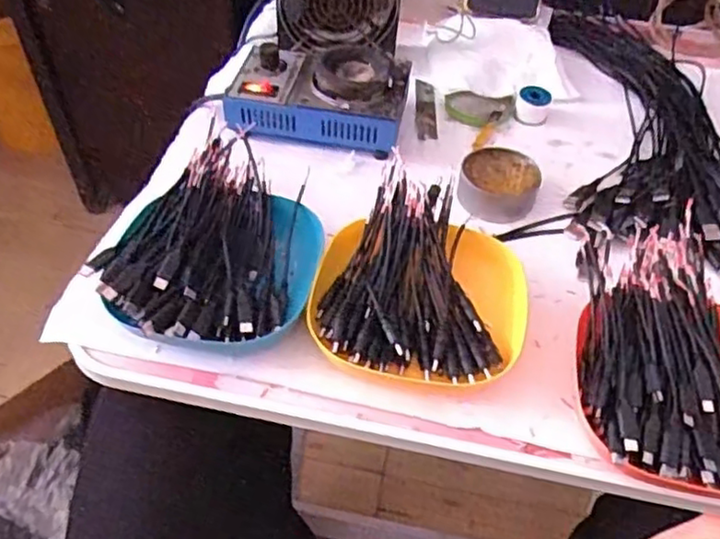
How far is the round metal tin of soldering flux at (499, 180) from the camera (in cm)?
54.7
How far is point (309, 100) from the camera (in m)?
0.56
